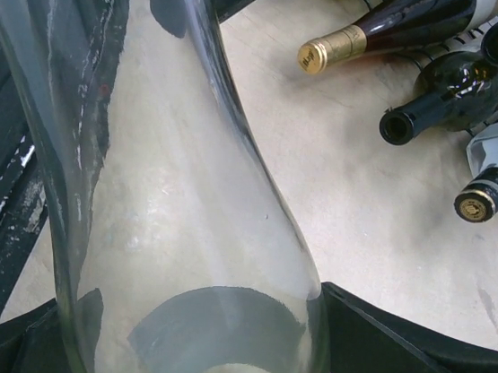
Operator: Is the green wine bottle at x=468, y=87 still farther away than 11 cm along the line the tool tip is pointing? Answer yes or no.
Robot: yes
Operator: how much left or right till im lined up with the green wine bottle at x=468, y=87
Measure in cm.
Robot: right 23.3 cm
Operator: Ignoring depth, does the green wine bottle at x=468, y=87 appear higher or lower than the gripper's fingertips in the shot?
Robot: higher
